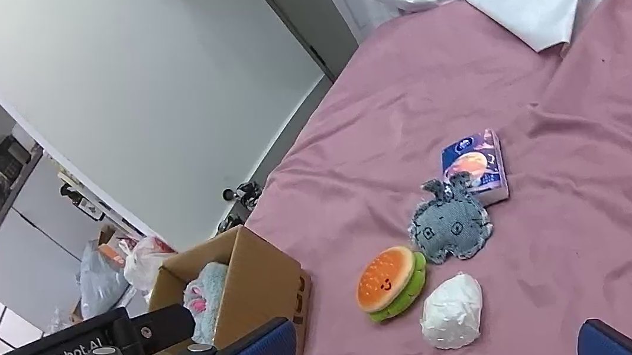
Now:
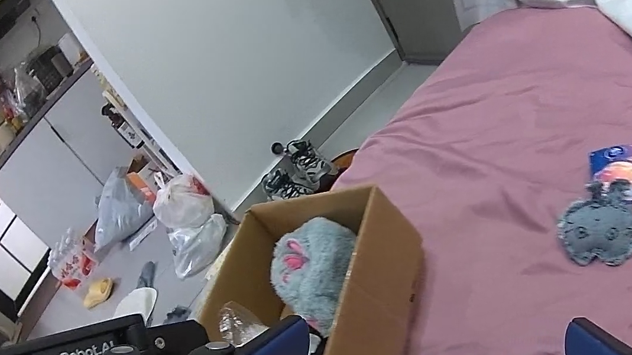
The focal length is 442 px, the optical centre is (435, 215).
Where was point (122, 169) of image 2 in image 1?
[94, 242]
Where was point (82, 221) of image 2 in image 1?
[67, 300]
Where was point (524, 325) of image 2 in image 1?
[389, 330]
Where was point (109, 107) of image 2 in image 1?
[66, 187]
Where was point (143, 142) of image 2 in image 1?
[104, 214]
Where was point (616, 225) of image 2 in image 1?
[461, 219]
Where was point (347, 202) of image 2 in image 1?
[226, 245]
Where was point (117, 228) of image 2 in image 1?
[101, 300]
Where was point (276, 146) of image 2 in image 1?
[227, 193]
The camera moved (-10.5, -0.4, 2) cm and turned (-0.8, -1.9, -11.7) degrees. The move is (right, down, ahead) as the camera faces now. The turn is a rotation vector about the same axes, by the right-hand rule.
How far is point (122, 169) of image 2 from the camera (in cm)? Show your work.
Same point in image 1: (94, 242)
Lens distortion: too large to triangulate
Estimated depth ≈ 173.1 cm
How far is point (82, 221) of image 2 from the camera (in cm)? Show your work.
Same point in image 1: (67, 300)
Lens distortion: too large to triangulate
Estimated depth ≈ 179.6 cm
